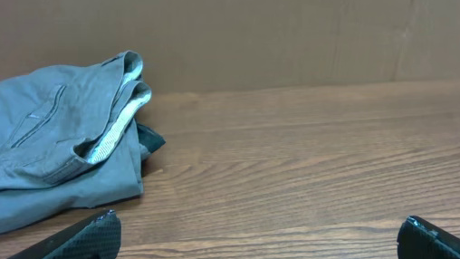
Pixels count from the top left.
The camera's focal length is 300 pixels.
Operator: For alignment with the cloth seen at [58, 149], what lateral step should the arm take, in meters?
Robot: left by 0.216 meters
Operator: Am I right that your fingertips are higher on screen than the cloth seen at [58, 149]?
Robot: no
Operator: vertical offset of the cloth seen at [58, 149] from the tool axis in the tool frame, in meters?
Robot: down by 0.090 meters
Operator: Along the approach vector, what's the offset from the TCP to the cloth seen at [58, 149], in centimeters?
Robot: about 19.4 centimeters
